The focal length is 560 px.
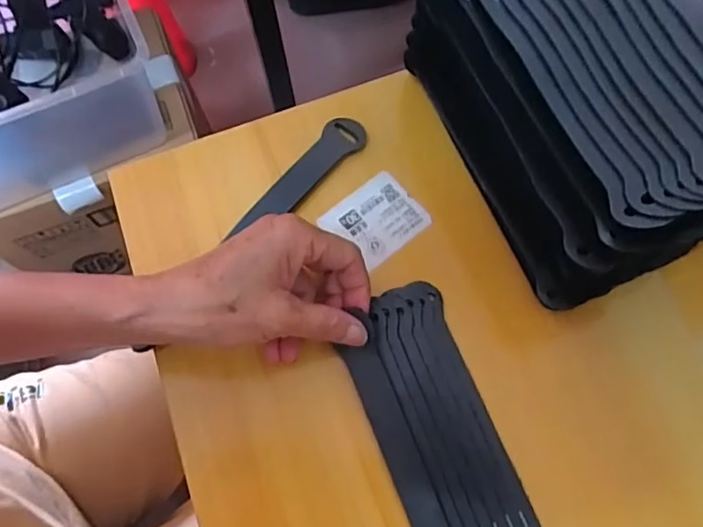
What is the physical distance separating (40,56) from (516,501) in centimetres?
71.9

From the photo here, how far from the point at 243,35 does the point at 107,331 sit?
961 mm

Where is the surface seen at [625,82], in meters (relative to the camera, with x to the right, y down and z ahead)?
(0.123, -0.081, 0.252)

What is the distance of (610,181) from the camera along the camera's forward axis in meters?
0.240

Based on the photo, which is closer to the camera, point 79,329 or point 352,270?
point 79,329

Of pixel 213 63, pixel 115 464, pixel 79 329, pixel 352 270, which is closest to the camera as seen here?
pixel 79 329

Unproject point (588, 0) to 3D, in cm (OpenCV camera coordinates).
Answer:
(11.3, -12.5, 26.6)

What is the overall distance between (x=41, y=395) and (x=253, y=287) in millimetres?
246

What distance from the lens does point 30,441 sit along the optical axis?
15.71 inches

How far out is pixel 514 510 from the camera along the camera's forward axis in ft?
0.968

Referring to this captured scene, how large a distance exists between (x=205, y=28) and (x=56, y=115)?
67.4 cm

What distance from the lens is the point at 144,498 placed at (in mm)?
418

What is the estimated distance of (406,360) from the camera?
0.322 meters

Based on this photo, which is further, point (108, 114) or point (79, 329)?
point (108, 114)

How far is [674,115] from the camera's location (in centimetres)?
24.1

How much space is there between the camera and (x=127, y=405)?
40.6 centimetres

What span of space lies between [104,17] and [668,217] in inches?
27.67

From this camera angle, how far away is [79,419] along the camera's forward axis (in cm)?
40.6

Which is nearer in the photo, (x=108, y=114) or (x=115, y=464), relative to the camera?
(x=115, y=464)

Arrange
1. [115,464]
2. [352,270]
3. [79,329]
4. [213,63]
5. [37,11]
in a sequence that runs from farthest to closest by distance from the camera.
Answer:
[213,63] → [37,11] → [115,464] → [352,270] → [79,329]

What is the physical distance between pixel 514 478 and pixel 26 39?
71.8 centimetres

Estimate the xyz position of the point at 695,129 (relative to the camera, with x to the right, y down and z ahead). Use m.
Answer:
(0.146, -0.057, 0.238)

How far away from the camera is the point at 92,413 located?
16.04 inches
